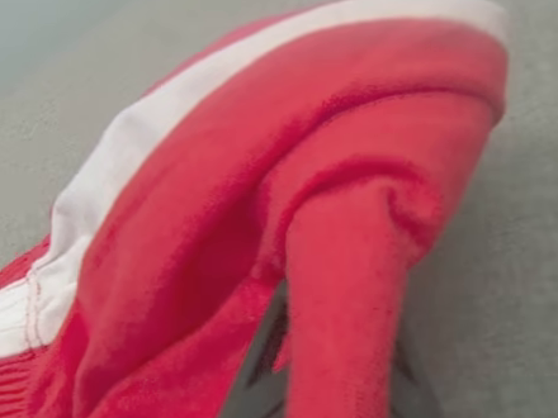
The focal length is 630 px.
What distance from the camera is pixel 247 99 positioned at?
9.7 centimetres

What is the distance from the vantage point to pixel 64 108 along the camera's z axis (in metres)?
0.37

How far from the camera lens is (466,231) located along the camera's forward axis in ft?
0.49

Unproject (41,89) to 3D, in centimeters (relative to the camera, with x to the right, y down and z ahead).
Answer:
(-15.7, -8.0, 41.9)

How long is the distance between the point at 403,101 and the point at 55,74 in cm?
37.8

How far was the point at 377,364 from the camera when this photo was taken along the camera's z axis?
7.1 centimetres

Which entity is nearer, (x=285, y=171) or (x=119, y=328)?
(x=285, y=171)

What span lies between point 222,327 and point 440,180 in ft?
0.15

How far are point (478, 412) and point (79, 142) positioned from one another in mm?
248

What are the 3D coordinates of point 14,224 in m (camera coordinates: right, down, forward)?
(-0.126, 0.007, 0.306)

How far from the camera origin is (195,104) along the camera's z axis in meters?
0.11

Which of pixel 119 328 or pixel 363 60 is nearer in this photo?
pixel 363 60

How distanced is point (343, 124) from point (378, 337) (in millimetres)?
31

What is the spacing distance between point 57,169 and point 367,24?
24.7 centimetres

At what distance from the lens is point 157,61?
1.039ft

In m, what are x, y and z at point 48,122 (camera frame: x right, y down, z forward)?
(-0.132, -0.050, 0.366)

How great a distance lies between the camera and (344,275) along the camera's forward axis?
75 millimetres

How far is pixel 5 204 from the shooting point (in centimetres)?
33.2

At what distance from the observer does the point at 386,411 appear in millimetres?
70

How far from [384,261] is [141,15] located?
348 mm
